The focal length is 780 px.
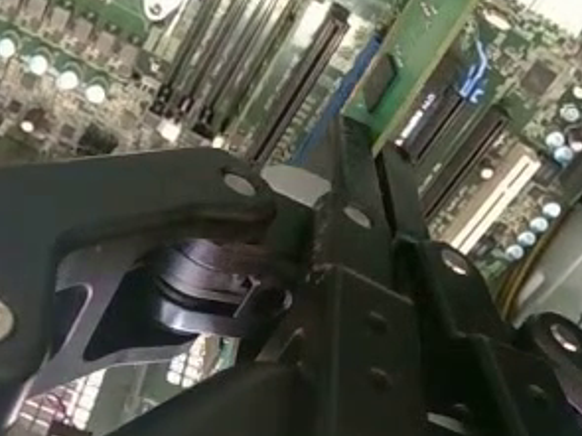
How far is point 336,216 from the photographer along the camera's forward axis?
12.6 cm

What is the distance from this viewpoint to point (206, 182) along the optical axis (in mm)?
114

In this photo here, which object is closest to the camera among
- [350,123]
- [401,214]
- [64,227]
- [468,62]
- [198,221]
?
[64,227]

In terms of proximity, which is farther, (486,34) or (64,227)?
(486,34)

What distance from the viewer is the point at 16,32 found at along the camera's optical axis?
1.095 ft

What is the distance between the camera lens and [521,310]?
369 mm

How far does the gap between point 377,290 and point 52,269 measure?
0.041 m

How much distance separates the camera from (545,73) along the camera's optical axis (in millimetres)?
328

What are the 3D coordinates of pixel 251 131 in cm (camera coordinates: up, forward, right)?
(3.9, 35.1, -1.8)

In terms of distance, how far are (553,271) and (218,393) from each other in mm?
305

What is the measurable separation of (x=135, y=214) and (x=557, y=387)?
0.190 feet

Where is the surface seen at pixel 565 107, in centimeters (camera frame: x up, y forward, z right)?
(4.8, 33.6, 11.9)

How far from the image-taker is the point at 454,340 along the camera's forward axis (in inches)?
4.29

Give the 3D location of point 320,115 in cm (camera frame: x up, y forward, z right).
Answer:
(4.5, 34.6, 1.3)

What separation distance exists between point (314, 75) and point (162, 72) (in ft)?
0.217

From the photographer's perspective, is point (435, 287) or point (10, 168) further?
point (435, 287)

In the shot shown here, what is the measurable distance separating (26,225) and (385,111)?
0.095 meters

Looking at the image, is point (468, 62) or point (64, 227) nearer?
point (64, 227)

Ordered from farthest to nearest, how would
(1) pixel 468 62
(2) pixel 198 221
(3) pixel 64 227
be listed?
(1) pixel 468 62 → (2) pixel 198 221 → (3) pixel 64 227

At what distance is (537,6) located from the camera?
0.305 m

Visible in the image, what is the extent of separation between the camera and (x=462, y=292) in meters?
0.123

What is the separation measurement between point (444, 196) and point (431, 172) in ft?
0.042

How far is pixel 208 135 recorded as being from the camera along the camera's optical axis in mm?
350
